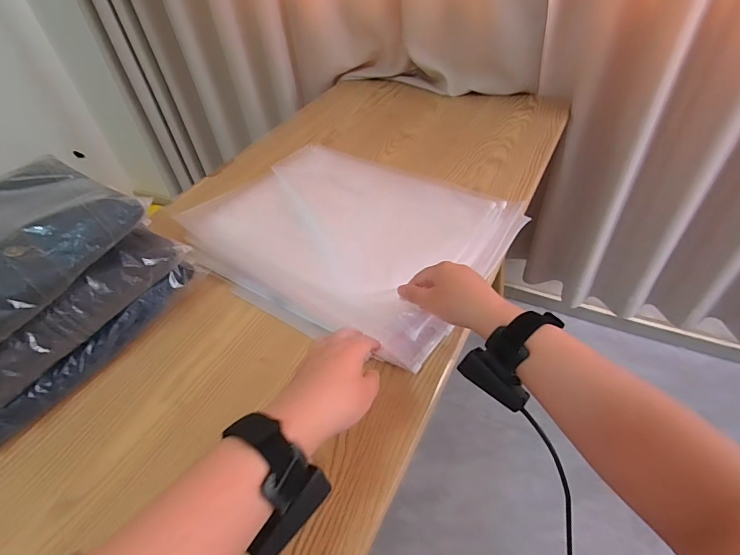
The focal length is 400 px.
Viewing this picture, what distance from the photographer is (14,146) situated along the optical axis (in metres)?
1.557

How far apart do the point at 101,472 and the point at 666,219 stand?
113.2 centimetres

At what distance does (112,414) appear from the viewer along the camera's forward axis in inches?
17.04

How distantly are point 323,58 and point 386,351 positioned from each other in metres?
0.942

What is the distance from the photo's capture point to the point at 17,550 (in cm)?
34.8

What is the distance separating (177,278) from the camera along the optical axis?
20.61 inches

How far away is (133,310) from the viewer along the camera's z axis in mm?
492

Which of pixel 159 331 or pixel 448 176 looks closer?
pixel 159 331

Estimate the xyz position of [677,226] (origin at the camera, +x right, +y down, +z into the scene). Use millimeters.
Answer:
(697, -116, 922)

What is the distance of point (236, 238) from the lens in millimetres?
602

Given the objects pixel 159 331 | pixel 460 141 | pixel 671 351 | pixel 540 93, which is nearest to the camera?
pixel 159 331

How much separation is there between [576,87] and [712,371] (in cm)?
95.7

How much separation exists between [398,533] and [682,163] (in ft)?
3.560

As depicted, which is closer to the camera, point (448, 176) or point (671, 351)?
point (448, 176)

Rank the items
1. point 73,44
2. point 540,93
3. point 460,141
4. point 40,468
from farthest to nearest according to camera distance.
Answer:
point 73,44, point 540,93, point 460,141, point 40,468

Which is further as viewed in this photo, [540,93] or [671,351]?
[671,351]

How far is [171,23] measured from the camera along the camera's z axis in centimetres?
111.5

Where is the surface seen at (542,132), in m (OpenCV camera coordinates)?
(0.349, -0.294, 0.819)

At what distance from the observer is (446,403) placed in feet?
3.746

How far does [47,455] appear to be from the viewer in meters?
0.404

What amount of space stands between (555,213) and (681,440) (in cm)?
87.0

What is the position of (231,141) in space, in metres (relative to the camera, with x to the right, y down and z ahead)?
(-0.458, -0.451, 1.297)

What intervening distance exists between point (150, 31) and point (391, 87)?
2.462 feet
